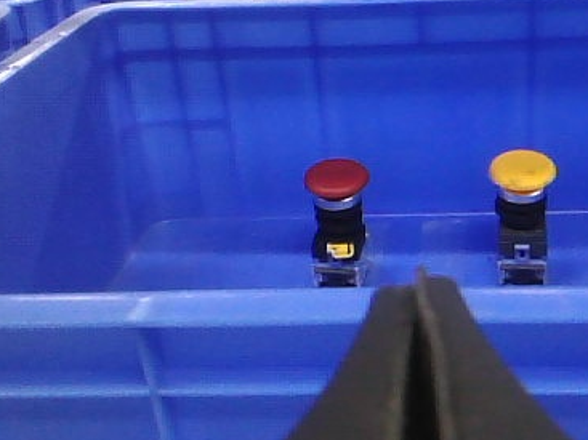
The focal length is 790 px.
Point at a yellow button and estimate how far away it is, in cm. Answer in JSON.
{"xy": [521, 172], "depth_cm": 45.5}
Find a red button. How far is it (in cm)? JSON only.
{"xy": [338, 176], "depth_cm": 46.6}
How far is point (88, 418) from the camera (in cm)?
23.5
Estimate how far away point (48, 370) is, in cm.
22.7
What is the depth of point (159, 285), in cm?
50.0
